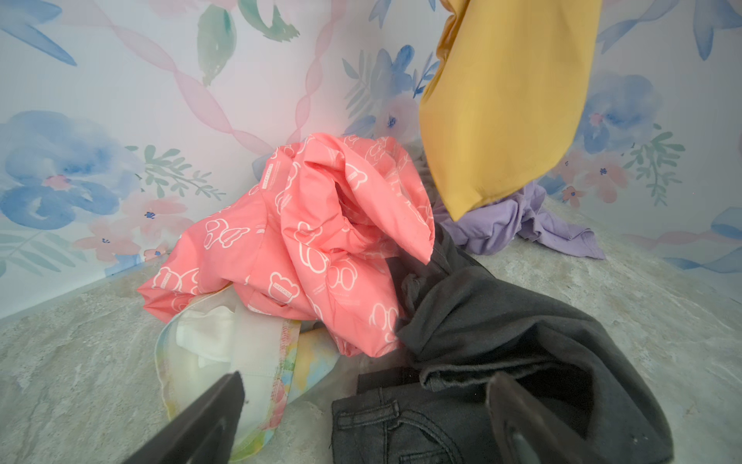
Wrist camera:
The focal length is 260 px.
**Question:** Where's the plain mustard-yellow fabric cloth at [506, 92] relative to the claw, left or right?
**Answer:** Relative to my fingers, the plain mustard-yellow fabric cloth is on my right.

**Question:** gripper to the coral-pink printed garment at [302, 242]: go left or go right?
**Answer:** In the photo, the coral-pink printed garment is found to the left of the gripper.

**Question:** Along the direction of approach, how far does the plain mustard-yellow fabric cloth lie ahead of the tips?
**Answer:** Ignoring sideways offset, the plain mustard-yellow fabric cloth is ahead of the fingertips along the gripper's pointing direction by 210 mm.

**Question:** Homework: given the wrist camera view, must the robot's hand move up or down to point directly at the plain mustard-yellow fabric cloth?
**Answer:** For pointing at the plain mustard-yellow fabric cloth, the required shift in the wrist image is up.

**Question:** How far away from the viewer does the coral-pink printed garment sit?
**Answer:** In this image, the depth of the coral-pink printed garment is roughly 247 mm.

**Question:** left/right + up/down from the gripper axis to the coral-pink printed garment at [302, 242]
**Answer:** To center the coral-pink printed garment at [302, 242] on the tool axis, the gripper moves 57 mm to the left and 27 mm down.

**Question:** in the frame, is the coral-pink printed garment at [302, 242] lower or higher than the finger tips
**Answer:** The coral-pink printed garment at [302, 242] is higher in the frame.

